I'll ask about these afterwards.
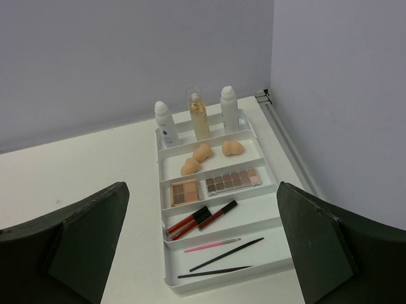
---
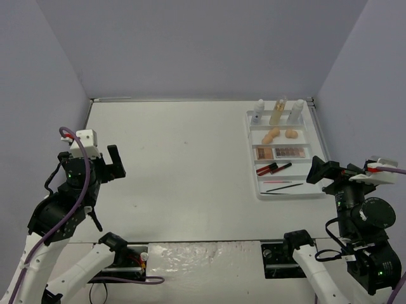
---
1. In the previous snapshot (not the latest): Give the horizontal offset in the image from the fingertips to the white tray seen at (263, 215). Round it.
5 inches right
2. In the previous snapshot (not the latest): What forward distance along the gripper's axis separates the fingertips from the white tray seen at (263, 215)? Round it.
Approx. 7 inches
